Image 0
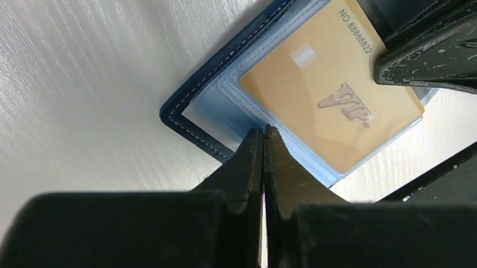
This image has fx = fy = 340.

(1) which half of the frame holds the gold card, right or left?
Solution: Right.
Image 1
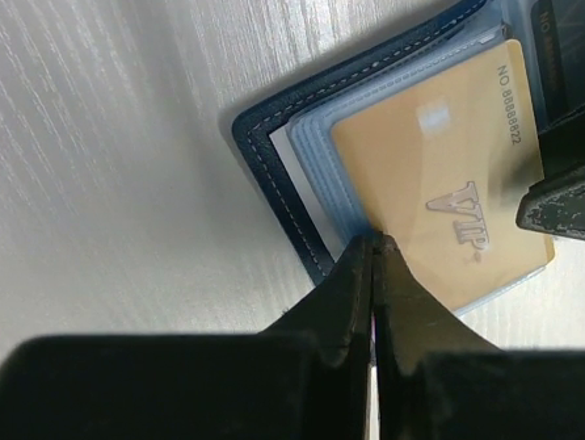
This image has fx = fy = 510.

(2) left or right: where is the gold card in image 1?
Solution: Right.
